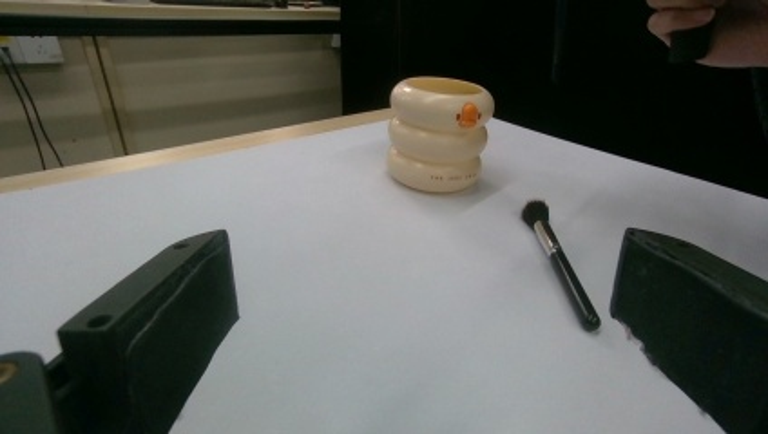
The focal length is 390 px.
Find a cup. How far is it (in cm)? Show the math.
Pixel: (441, 105)
Endpoints: (388, 129), (485, 140)
Apparent span = √((485 − 388)² + (140 − 129)²) = 98 px
Real span ≈ 9.6 cm
Distance = focal length × real span / apparent span = 390 × 9.6 / 98 = 38.2 cm
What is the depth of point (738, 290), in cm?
5.7
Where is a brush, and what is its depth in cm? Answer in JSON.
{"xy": [537, 210], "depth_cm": 35.0}
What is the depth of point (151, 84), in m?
1.331
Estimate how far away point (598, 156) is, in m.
0.532
